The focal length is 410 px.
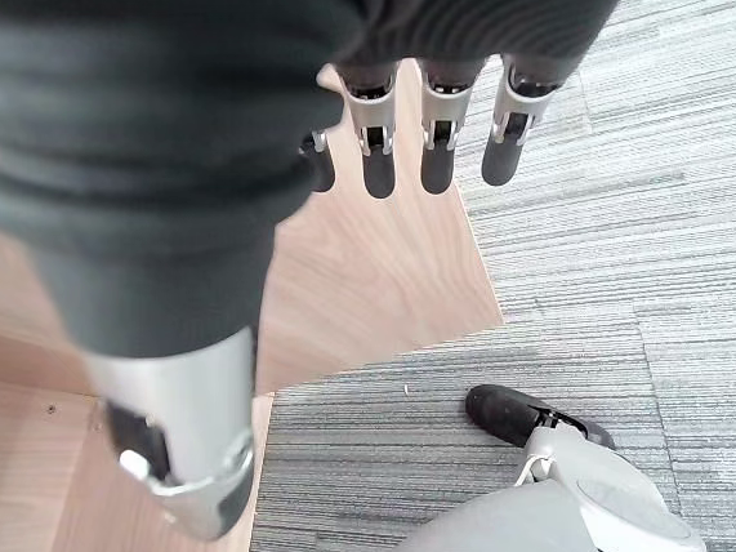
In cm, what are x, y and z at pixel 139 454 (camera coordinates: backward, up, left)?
(-7.5, -3.4, 4.4)

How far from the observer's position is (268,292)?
14.98 inches

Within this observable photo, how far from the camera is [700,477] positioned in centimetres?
47.8

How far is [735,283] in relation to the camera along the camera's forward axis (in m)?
0.55

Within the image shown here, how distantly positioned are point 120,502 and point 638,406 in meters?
0.68

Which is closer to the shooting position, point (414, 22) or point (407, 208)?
point (414, 22)

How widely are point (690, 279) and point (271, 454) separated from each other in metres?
0.67

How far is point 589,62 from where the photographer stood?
78.2cm

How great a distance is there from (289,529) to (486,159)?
0.63 metres

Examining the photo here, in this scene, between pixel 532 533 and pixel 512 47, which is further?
pixel 532 533

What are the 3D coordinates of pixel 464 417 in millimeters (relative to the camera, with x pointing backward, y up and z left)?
(-587, -205, -140)

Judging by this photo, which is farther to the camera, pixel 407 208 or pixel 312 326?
pixel 312 326

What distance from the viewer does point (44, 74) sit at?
4.3cm

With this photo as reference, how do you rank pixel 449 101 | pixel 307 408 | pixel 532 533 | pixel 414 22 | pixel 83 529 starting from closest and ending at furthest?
pixel 414 22, pixel 449 101, pixel 532 533, pixel 83 529, pixel 307 408

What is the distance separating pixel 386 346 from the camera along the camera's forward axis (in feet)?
1.98

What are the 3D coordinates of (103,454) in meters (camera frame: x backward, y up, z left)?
(-0.524, -0.240, 0.356)

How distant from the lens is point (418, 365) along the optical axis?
645 mm

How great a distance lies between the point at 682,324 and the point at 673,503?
0.22 m

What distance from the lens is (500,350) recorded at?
61.2cm

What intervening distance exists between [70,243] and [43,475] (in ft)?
1.95

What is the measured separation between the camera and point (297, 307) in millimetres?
419

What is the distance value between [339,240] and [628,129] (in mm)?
613

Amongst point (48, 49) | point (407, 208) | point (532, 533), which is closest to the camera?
point (48, 49)
